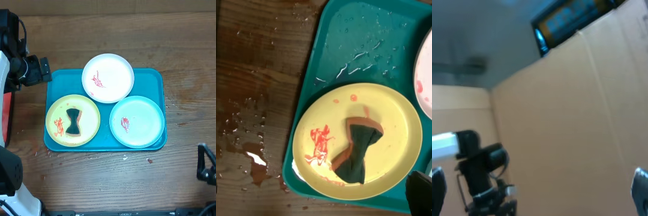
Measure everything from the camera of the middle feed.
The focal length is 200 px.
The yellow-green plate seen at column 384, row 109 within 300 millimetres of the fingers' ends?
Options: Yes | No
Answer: Yes
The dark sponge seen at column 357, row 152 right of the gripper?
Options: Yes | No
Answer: Yes
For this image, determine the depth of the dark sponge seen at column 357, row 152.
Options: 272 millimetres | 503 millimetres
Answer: 272 millimetres
